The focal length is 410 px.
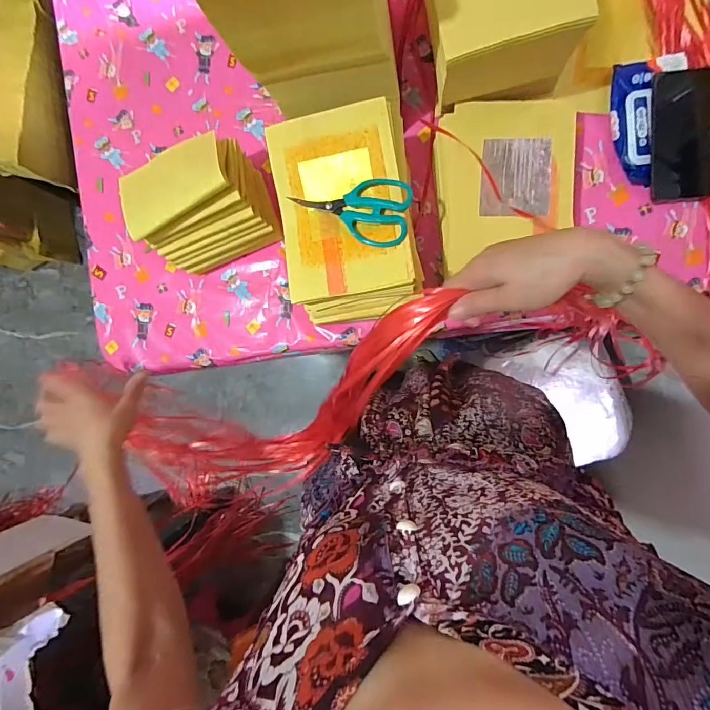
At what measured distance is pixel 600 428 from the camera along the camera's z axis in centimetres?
77.7

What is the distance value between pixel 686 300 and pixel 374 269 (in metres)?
0.316

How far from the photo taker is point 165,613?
412mm

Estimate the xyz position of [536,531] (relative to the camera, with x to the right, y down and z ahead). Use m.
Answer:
(0.098, 0.094, 0.217)

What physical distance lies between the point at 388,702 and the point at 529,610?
0.249 ft

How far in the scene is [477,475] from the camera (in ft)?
0.977

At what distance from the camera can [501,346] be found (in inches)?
31.21

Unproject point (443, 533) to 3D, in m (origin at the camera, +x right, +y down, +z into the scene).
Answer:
(0.054, 0.107, 0.246)

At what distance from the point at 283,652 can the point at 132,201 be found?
22.39 inches

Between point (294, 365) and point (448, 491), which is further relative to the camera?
point (294, 365)

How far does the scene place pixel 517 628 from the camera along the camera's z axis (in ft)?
0.605

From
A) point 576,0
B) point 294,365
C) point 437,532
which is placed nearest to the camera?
point 437,532

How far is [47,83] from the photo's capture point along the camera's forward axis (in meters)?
0.902

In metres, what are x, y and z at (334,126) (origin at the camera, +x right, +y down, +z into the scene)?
(-0.023, -0.281, 0.502)

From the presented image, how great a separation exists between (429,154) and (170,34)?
1.515 feet

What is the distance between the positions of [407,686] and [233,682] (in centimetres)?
9.6

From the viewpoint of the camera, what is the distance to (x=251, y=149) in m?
0.659

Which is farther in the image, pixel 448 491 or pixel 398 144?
pixel 398 144

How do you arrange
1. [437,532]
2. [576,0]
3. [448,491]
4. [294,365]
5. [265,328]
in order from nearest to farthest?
[437,532], [448,491], [576,0], [265,328], [294,365]

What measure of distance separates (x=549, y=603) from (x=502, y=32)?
519mm

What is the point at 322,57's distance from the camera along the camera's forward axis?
0.456 metres

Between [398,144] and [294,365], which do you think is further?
[294,365]

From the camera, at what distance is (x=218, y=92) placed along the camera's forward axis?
66.5cm
